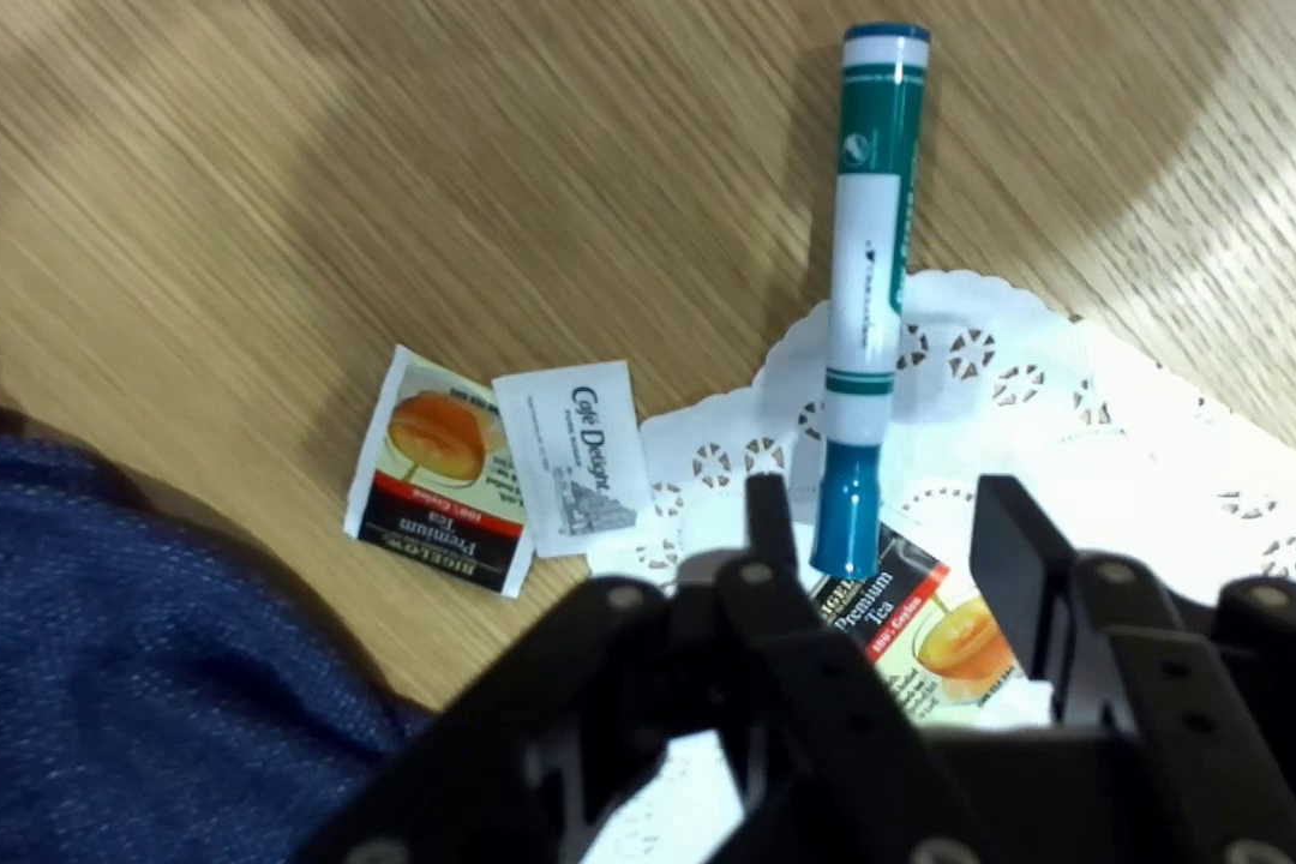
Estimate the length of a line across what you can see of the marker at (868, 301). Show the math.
True span ≈ 1.8 cm
Endpoints: (829, 298), (902, 305)
Span in pixels = sqrt((902 - 829)^2 + (305 - 298)^2) = 73 px
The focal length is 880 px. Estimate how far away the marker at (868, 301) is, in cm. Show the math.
Distance = focal length * true span / span in pixels = 880 * 1.8 / 73 = 21.7 cm
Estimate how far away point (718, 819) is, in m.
0.28
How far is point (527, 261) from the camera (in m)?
0.24
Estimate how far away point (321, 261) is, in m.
0.25
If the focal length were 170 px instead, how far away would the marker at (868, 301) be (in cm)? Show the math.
Distance = focal length * true span / span in pixels = 170 * 1.8 / 73 = 4.2 cm
